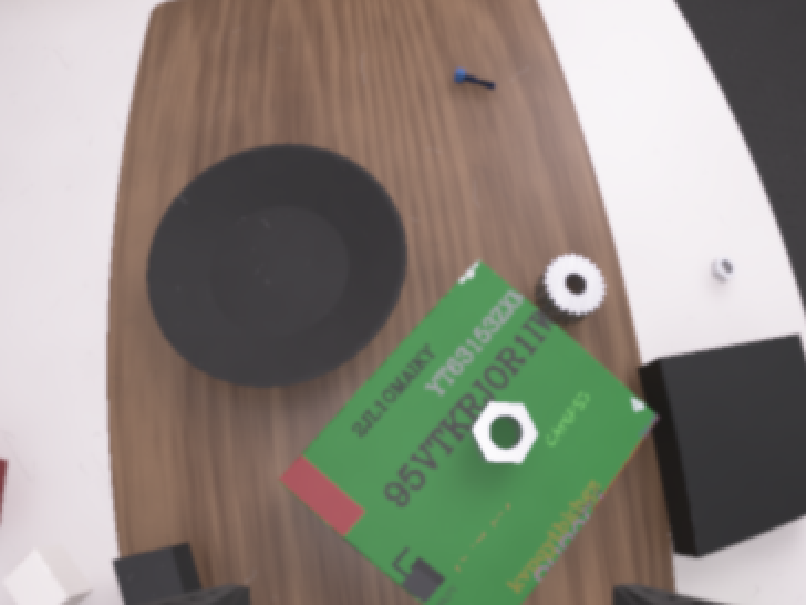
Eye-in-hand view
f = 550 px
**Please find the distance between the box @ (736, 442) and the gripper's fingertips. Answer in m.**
0.229 metres

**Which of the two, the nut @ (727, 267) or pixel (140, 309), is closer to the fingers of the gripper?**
pixel (140, 309)

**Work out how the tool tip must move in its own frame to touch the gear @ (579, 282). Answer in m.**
0.083 metres to the right / 0.112 metres up / 0.172 metres forward

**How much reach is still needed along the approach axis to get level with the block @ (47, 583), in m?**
0.092 metres

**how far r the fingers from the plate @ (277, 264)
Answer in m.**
0.220 metres

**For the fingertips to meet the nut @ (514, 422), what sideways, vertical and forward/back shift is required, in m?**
0.039 metres to the right / 0.037 metres up / 0.124 metres forward

